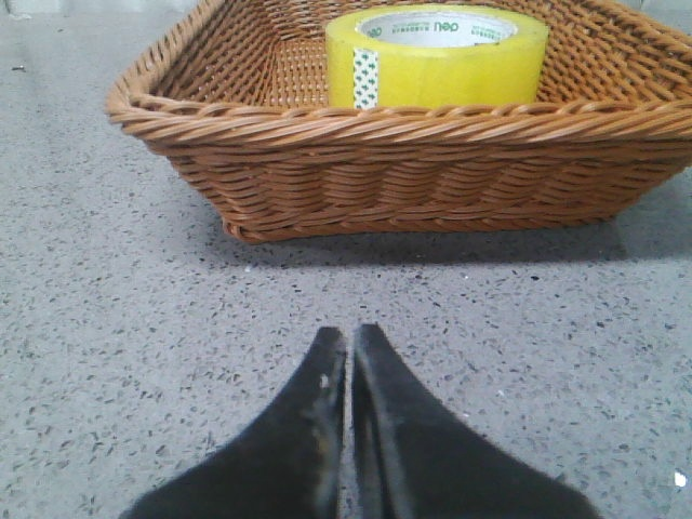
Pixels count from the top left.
Operator: How far is the spot at 493,462 from me, looking through this camera (metres)? A rough figure will do. Answer in JSON.
Robot: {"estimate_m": 0.06}
Operator: Is it the case that the spot at 554,77 is closer to the camera than the spot at 97,446? Answer in JSON.
Robot: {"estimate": false}
Operator: Give me the depth of the spot at 599,336. Use metres. A rough figure will do. Answer in JSON.
Robot: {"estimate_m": 0.19}
Operator: Under 0.08m from the camera, the spot at 114,358? Answer in JSON.
Robot: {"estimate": false}
Operator: Work out whether the spot at 668,421 or the spot at 114,280 is the more distant one. Answer in JSON.
Robot: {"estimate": "spot at 114,280"}
